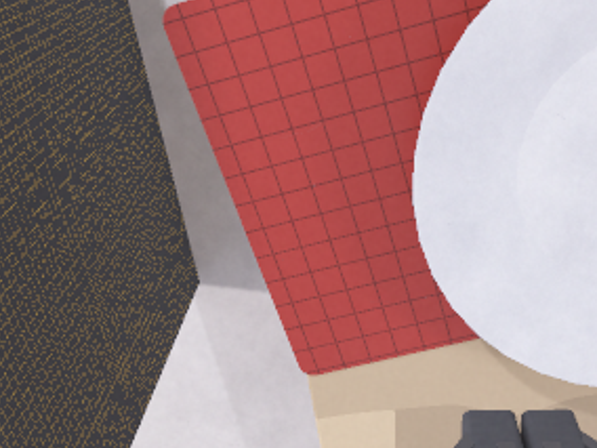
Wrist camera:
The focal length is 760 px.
The range from the camera to the surface at 177,74 is 117.1 centimetres.
Of the surface at 131,322 and the surface at 232,175, the one farther from the camera is the surface at 131,322.
The depth at the surface at 177,253 is 122.2 centimetres.
Judging by eye, the surface at 419,186 is 39.0 centimetres from the camera.
The distance between the camera and the surface at 158,255 comes out to 113.5 centimetres.
